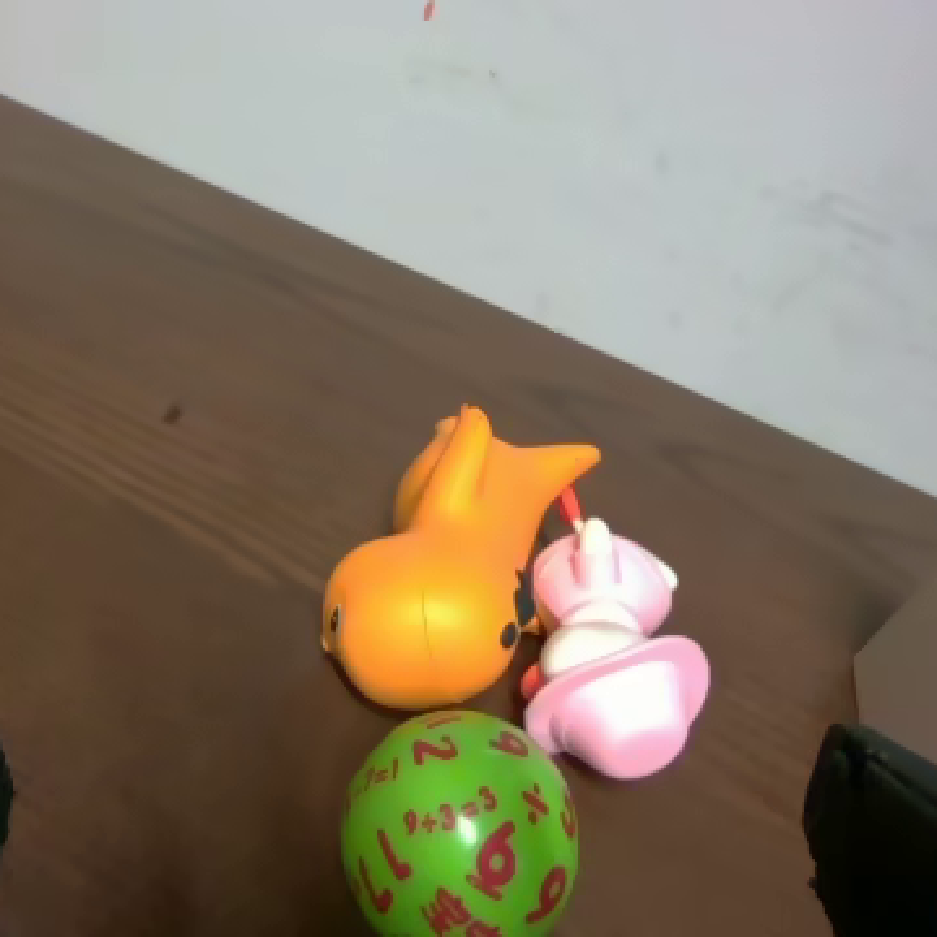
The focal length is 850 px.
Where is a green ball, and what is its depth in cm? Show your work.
Position in the image: (459, 823)
Opposite edges: (344, 823), (576, 823)
Size in pixels = 576 - 344 = 232 px
True size: about 6.2 cm
Distance from the camera = focal length * true size / size in pixels = 850 * 6.2 / 232 = 22.7 cm
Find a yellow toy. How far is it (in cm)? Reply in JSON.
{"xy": [420, 638], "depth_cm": 27.5}
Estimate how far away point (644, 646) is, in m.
0.29
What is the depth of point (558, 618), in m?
0.33
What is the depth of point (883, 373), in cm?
56.2
